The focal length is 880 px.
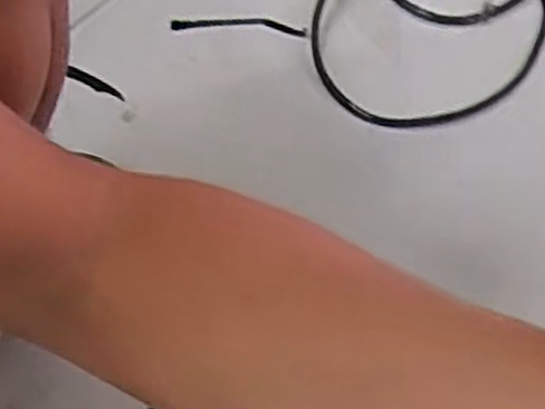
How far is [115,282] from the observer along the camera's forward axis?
0.954 feet

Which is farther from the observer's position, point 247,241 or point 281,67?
point 281,67

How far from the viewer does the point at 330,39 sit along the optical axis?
28.09 inches

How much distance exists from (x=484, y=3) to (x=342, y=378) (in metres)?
0.52

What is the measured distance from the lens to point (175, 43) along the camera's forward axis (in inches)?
28.66

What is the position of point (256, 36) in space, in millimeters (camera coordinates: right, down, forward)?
(-13, -138, 731)

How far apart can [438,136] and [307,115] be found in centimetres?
10.5

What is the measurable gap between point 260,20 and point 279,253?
0.47 meters

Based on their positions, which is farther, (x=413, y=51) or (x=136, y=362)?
(x=413, y=51)

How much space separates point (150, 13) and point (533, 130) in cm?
32.4

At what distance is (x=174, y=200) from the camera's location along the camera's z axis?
1.004 feet

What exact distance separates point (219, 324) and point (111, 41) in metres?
0.48

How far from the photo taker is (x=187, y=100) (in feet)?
2.36

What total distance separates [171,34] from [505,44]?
273 mm

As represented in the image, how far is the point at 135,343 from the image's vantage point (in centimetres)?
29.9

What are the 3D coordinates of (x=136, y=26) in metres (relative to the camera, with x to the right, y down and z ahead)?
(-0.110, -0.144, 0.731)

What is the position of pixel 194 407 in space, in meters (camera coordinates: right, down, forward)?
(-0.027, 0.071, 0.308)

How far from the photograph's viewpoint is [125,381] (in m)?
0.32

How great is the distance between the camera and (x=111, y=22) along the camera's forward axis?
28.68 inches

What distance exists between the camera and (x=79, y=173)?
11.64 inches

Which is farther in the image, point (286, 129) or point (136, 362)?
point (286, 129)
